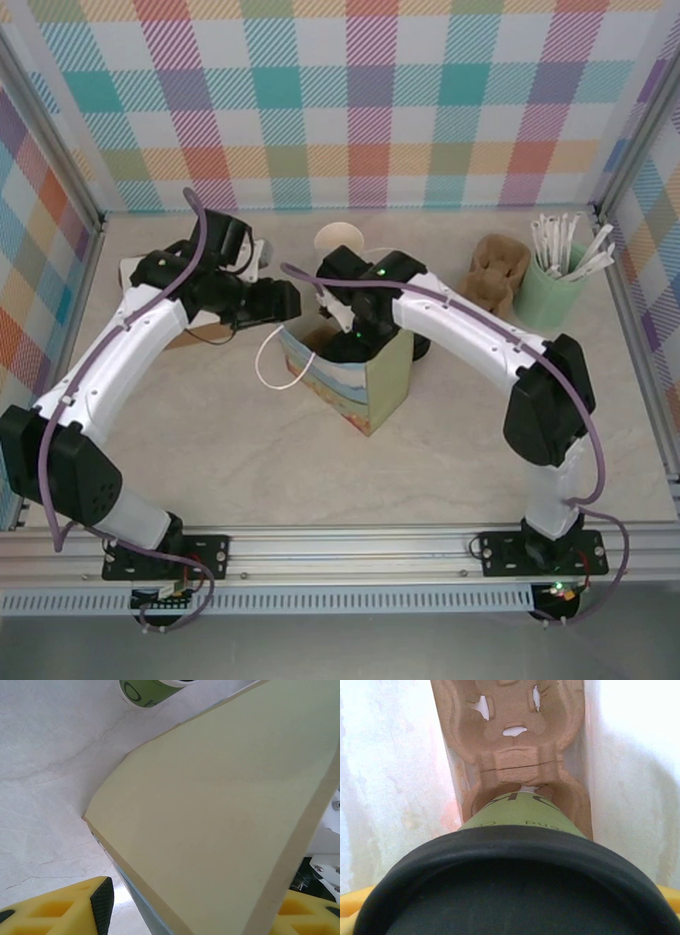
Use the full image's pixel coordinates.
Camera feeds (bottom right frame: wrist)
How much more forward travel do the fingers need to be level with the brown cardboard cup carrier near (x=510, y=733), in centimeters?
13.1 cm forward.
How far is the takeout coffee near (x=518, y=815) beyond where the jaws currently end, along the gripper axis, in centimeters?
About 1.6 cm.
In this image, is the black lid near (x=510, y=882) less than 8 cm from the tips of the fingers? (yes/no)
yes
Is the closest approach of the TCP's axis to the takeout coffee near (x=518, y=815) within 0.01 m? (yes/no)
no
